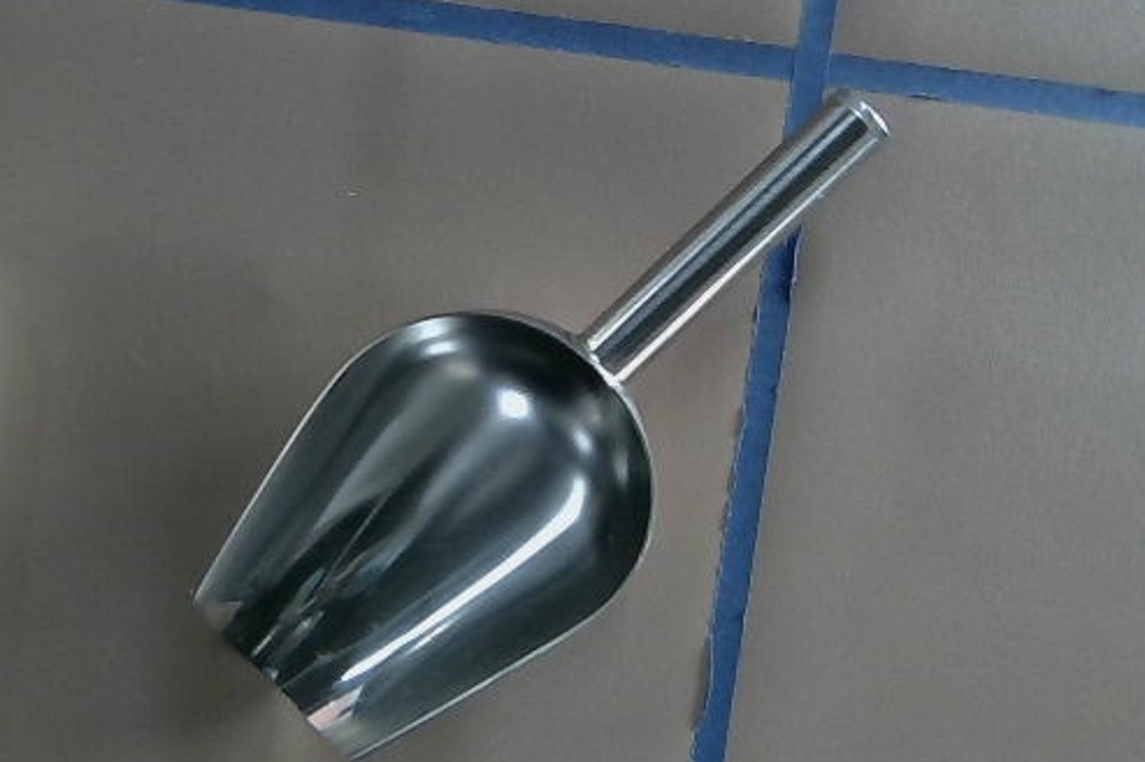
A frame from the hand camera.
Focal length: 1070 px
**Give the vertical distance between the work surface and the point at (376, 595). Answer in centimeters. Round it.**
Around 3 cm

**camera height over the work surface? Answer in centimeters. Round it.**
Around 33 cm

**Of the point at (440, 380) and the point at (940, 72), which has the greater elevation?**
The point at (440, 380)

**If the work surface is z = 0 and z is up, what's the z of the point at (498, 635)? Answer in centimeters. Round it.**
Around 3 cm

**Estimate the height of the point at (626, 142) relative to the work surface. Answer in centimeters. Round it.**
Around 0 cm

